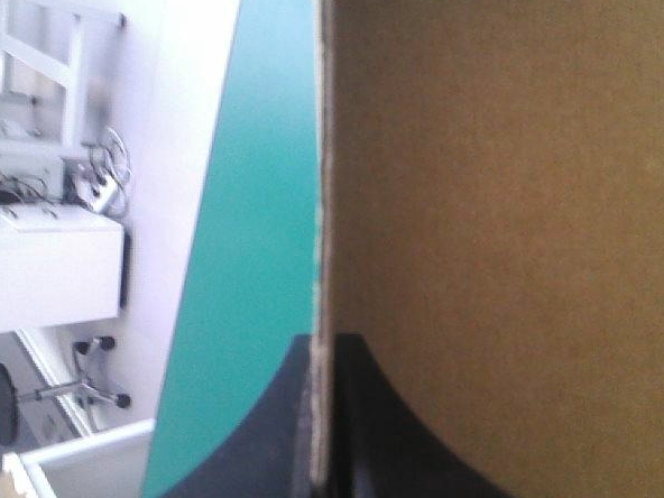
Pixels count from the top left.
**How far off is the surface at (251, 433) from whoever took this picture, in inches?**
3.1 in

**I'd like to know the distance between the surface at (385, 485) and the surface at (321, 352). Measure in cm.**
4.0 cm

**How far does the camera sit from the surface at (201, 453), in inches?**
16.1 in

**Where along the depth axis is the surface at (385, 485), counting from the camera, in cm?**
6.7 cm

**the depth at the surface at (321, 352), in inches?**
4.2 in

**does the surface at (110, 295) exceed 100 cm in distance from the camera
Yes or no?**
Yes

